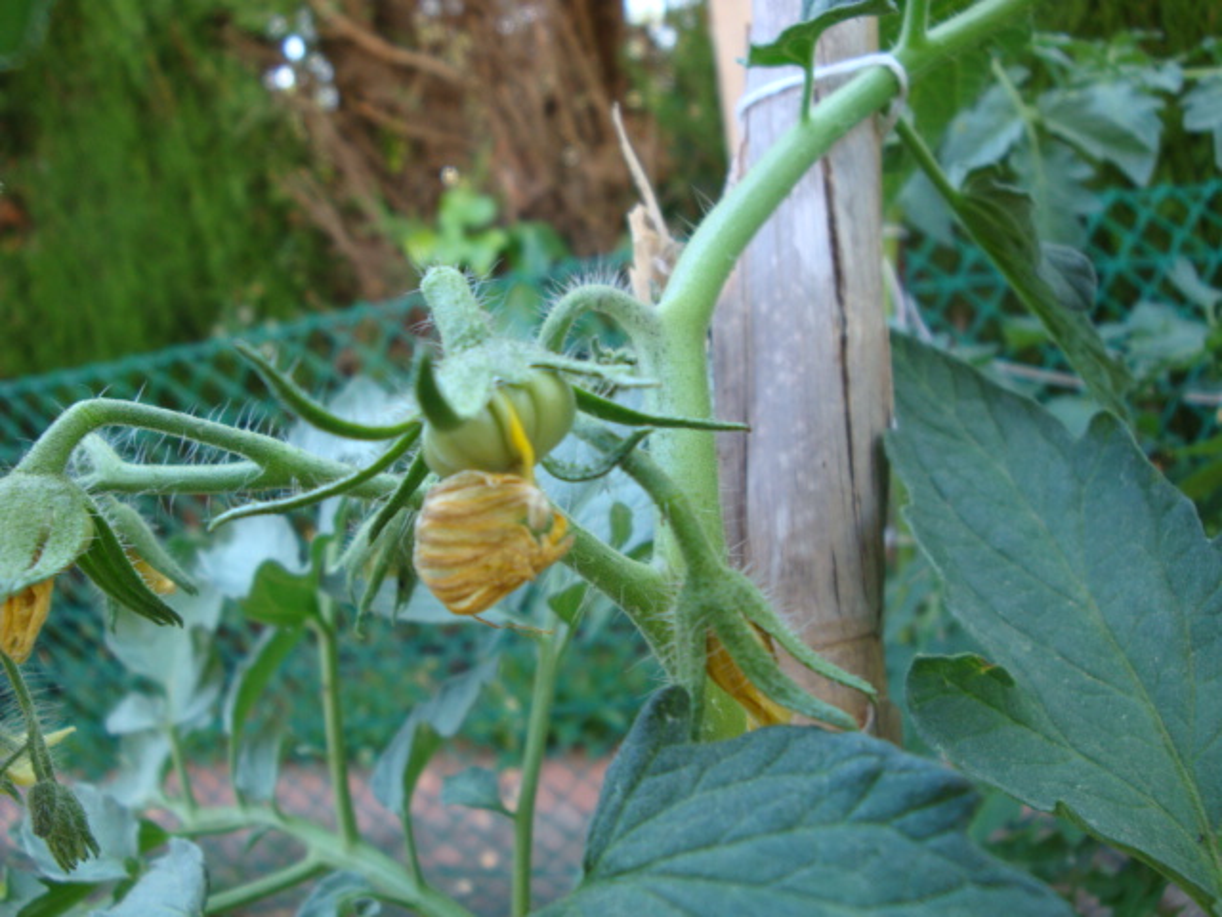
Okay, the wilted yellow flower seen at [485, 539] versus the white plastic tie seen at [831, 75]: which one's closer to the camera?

the wilted yellow flower

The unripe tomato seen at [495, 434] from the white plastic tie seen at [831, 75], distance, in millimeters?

approx. 127 mm

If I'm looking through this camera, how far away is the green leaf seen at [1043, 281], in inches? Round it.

approx. 10 in

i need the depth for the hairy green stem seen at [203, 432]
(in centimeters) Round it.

approx. 17 cm

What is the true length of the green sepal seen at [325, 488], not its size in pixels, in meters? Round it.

approx. 0.02 m

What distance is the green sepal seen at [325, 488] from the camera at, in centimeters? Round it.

approx. 15 cm

